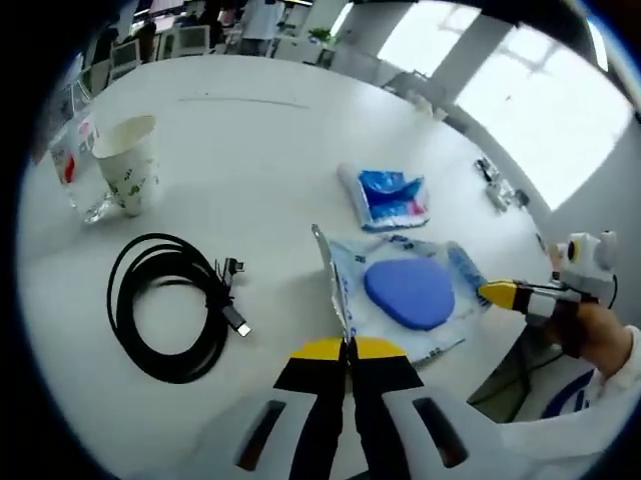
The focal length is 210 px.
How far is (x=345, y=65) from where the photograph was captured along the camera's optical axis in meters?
1.36

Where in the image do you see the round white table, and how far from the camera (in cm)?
(250, 130), 27.1 cm

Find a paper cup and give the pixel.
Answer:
[130,165]

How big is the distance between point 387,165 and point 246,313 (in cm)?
33.6

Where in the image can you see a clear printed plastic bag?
[406,293]

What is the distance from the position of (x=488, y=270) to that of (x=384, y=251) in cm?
28.4

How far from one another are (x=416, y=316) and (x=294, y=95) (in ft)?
1.70

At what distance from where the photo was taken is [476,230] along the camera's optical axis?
397 mm

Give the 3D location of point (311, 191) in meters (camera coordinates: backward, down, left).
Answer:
(-0.249, -0.067, 0.035)

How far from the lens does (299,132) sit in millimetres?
314

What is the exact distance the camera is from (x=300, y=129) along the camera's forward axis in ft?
1.05

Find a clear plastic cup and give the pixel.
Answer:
(75,172)

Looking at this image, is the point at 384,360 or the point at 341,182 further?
the point at 341,182

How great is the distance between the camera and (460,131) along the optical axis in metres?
1.92

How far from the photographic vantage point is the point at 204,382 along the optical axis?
107 millimetres

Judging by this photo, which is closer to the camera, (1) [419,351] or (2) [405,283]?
(1) [419,351]

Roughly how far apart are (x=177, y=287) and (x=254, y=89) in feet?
1.53

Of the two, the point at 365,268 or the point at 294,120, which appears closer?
the point at 365,268

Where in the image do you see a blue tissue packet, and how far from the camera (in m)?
[391,196], 0.281 m

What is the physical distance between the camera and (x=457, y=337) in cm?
17.3

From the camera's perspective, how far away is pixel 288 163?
26.1 cm

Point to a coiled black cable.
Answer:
(172, 320)

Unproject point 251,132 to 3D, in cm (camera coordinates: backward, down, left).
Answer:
(-26.9, -17.4, 13.5)
